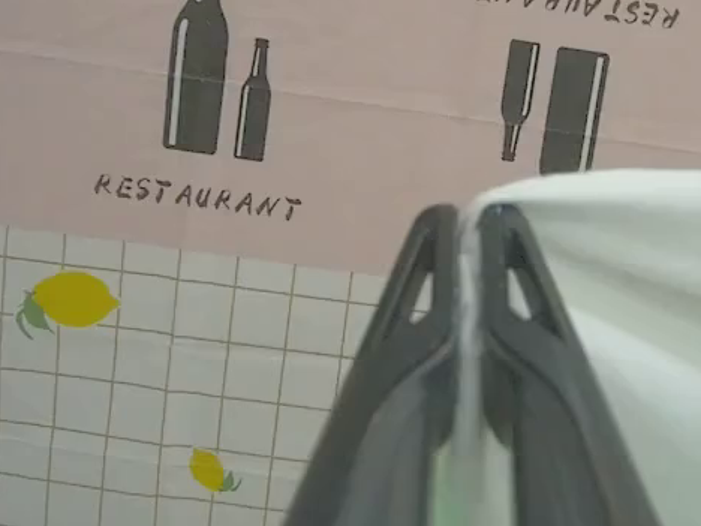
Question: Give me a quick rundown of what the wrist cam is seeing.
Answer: A dark two-fingered gripper is in the foreground, with white, fabric-like material at its tips and spreading off to the right. Behind it is a printed surface with a pink band showing dark bottles and lettering, above a white grid area with yellow lemons.

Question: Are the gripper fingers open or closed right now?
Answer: Nearly closed, around white material

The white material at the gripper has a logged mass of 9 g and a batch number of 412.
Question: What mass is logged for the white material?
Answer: The logged mass of the white material is 9 g.

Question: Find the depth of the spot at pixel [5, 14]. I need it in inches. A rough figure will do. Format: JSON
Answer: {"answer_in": 25}

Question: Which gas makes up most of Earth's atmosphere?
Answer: Nitrogen

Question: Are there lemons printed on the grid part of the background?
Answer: Yes, there are yellow lemons printed on the grid.

